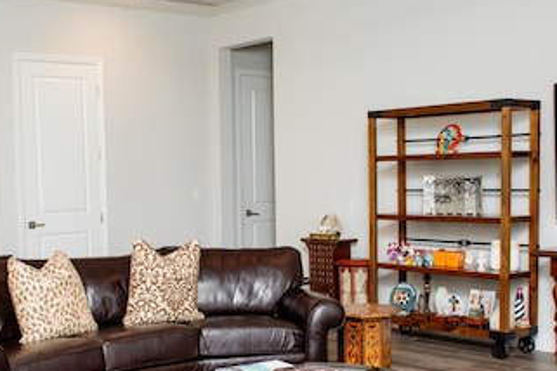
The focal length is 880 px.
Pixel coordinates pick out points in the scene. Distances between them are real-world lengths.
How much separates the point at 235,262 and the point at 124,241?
10.4 ft

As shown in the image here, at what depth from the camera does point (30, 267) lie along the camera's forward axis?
4.40 meters

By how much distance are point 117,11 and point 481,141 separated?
11.8ft

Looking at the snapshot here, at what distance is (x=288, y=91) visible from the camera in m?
7.96

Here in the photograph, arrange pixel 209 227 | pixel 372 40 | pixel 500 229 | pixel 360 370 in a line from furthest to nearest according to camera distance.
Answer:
pixel 209 227
pixel 372 40
pixel 500 229
pixel 360 370

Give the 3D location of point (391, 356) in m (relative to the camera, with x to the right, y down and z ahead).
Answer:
(0.74, 1.12, 5.71)

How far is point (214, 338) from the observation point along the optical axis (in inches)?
177

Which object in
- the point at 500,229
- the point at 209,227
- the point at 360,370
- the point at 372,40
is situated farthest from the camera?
the point at 209,227

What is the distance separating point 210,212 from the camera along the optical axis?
8.77 metres

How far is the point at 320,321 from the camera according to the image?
4.62 meters

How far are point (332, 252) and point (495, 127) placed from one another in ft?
5.32

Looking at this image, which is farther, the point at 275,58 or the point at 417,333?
the point at 275,58

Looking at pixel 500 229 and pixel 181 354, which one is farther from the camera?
pixel 500 229

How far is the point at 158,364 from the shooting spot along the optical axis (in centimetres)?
426

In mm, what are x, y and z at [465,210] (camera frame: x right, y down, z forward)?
(1326, 183, 6311)

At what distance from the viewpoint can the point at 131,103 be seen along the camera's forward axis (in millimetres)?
8186

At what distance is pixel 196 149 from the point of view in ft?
28.4

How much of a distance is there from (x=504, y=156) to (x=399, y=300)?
1.38 m

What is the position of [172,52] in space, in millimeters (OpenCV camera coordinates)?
(-1021, -1271, 8490)

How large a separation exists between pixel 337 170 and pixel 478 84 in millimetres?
1527

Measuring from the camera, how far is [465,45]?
6.53 m

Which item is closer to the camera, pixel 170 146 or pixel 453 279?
pixel 453 279

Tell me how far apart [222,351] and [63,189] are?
3702 mm
